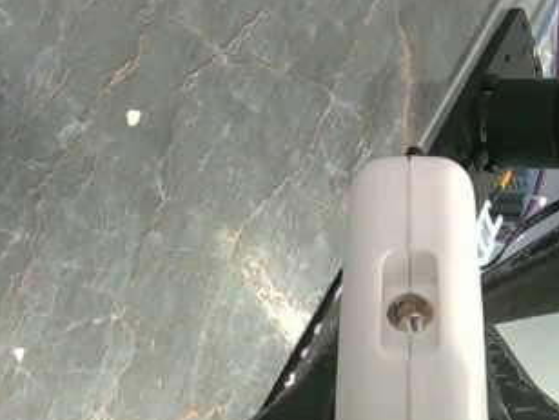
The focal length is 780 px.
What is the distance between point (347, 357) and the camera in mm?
85

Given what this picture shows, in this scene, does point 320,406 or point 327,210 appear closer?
point 320,406

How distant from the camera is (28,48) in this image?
290 millimetres

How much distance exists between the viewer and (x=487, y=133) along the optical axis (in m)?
0.522

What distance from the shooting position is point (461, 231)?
9.2 centimetres

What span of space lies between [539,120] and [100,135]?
0.300 metres

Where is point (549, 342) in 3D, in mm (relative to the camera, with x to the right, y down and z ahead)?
(243, 120, 673)

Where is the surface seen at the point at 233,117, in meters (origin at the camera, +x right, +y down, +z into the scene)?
(-0.019, -0.042, 0.365)

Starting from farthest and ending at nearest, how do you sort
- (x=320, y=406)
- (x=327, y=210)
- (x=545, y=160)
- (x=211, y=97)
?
(x=545, y=160), (x=327, y=210), (x=211, y=97), (x=320, y=406)

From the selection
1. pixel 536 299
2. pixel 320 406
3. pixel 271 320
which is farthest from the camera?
pixel 271 320

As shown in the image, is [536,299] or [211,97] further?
[211,97]

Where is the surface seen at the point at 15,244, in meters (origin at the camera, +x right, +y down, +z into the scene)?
(-0.088, 0.012, 0.290)

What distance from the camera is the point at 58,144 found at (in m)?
0.301

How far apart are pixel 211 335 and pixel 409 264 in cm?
28.1

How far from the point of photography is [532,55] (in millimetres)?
593

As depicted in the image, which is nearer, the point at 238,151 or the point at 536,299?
the point at 536,299

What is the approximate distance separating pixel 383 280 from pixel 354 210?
0.011 meters

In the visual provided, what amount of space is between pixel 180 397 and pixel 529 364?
0.384 m

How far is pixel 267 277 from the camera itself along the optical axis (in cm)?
38.9

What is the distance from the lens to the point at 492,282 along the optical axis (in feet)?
0.628

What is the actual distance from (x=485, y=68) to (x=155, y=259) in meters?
0.304

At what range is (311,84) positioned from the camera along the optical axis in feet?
1.333

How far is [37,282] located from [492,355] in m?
0.216
